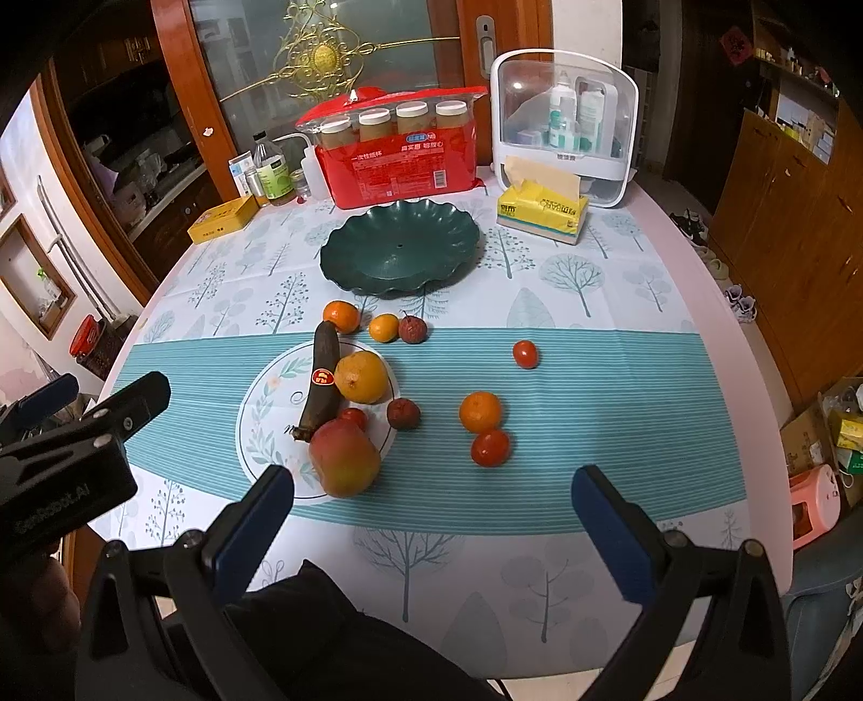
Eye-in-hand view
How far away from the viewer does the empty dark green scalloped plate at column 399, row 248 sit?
Estimated at 48.1 centimetres.
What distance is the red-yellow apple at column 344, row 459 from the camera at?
Roughly 25.5 centimetres.
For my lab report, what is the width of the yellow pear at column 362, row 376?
It's about 5.2 centimetres across.
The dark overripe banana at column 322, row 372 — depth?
The depth is 33.3 centimetres.
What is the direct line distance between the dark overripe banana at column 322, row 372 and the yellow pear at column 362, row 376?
About 5.3 centimetres apart.
